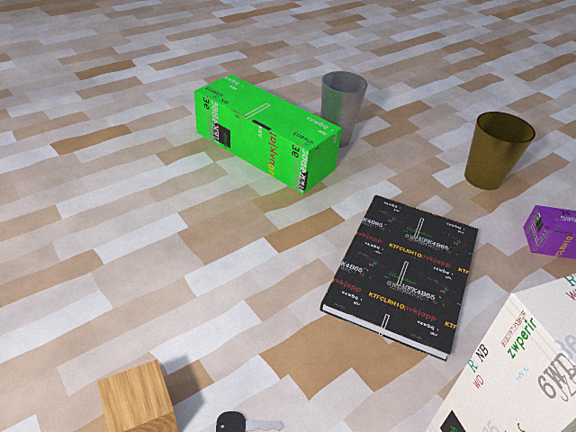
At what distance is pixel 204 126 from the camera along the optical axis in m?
0.72

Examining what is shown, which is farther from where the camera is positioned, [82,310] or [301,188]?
[301,188]

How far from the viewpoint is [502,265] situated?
58.4 centimetres

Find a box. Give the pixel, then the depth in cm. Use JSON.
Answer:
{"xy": [267, 131], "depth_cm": 63.3}

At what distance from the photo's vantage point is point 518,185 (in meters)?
0.70

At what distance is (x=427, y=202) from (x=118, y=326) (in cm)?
41.9

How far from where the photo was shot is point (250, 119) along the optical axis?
646mm

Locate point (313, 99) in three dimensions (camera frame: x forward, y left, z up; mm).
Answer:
(837, -44, 201)

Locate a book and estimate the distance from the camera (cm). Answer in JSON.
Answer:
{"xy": [404, 276], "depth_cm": 54.1}

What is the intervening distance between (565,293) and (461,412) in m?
0.13

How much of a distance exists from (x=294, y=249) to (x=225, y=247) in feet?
0.27

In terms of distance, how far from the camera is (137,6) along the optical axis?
1.08 m

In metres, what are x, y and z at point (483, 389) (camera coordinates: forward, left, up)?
(0.324, -0.130, -0.115)

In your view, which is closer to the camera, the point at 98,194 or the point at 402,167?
the point at 98,194

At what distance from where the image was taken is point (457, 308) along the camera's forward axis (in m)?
0.52

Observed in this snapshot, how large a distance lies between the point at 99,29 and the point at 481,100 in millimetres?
753

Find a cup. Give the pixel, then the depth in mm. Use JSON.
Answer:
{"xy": [494, 151], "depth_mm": 638}

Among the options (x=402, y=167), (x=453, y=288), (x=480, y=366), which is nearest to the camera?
(x=480, y=366)

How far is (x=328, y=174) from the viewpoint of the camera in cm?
68.2

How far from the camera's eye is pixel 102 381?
391mm
